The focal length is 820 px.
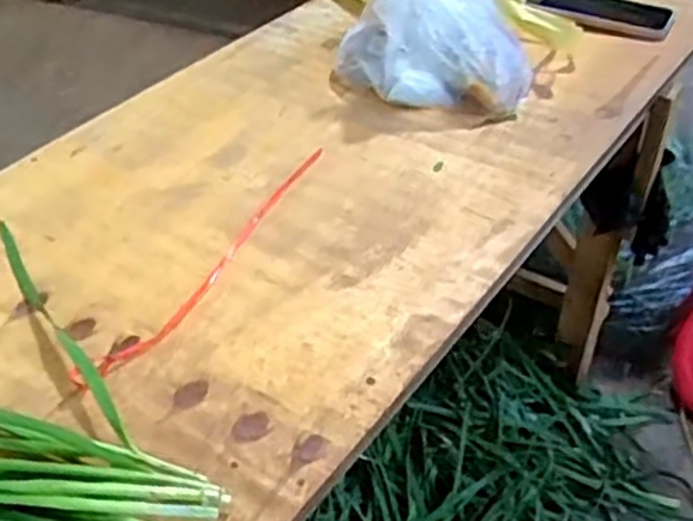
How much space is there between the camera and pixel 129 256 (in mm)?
660

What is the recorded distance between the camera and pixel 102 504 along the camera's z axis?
0.45 m

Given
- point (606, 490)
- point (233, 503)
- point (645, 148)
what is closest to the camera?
point (233, 503)

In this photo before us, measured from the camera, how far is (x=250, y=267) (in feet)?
2.11

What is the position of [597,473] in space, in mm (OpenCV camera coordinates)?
(355, 302, 1198)

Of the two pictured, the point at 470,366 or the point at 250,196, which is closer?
the point at 250,196

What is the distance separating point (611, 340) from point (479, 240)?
31.70 inches

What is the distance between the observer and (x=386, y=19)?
0.80 meters

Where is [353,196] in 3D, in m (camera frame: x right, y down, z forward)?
(0.006, -0.055, 0.710)

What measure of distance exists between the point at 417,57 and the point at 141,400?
0.45 metres

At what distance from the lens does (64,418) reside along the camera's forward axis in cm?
52.3

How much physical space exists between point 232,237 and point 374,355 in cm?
17.8

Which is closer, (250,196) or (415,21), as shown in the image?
(250,196)

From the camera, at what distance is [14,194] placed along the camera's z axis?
73.0 cm

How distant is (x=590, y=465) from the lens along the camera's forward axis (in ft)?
3.96

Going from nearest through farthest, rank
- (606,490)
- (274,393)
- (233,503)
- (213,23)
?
(233,503) → (274,393) → (606,490) → (213,23)

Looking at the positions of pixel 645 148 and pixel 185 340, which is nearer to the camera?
pixel 185 340

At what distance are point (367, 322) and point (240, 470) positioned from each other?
6.02 inches

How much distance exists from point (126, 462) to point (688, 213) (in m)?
1.05

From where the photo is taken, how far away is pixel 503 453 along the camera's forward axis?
1153 millimetres

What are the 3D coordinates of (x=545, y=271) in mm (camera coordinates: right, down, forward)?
(307, 17, 1295)

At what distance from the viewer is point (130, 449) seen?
1.599 ft

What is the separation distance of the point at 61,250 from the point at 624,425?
0.92 m
